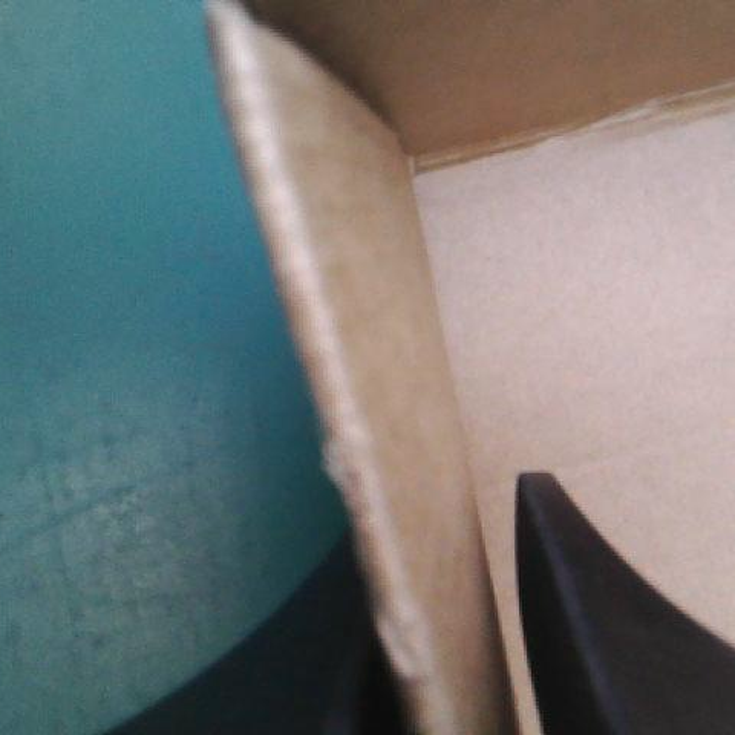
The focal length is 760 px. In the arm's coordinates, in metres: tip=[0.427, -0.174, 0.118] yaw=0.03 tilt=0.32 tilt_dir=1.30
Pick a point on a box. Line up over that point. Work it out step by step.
Box: pixel (623, 248)
Going straight down, the gripper lands at: (446, 461)
Offset right in the picture ≈ 0.039 m
Offset up in the picture ≈ 0.045 m
Picture right, in the arm's axes = (cos(yaw), sin(yaw)) = (cos(0.03), sin(0.03)) = (1.000, 0.030)
Picture up, in the arm's axes = (-sin(yaw), cos(yaw)) = (-0.030, 1.000)
Move = offset right × picture right + offset up × picture up = 0.039 × (1.000, 0.030) + 0.045 × (-0.030, 1.000) = (0.038, 0.046) m
New position = tip + move = (0.427, -0.174) + (0.038, 0.046) = (0.465, -0.128) m
Distance to move = √(0.038² + 0.046²) = 0.060 m
Lined up before the move (within 0.02 m)? 0.060 ≥ 0.02, so no
